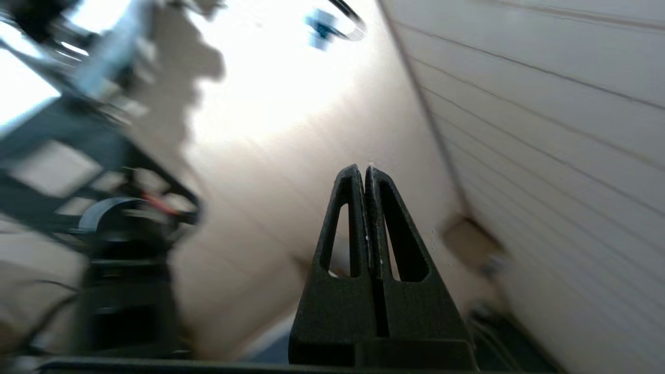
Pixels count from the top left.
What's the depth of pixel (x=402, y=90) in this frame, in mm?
about 1206 millimeters
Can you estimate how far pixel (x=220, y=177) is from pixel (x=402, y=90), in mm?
about 715 millimeters
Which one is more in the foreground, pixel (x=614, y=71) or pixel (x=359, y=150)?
pixel (x=614, y=71)
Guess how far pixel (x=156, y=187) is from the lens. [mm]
about 429 millimeters
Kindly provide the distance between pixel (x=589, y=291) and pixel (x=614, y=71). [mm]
about 850 millimeters
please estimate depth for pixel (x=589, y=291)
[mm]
about 1049 millimeters
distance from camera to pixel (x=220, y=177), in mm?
about 1154 millimeters
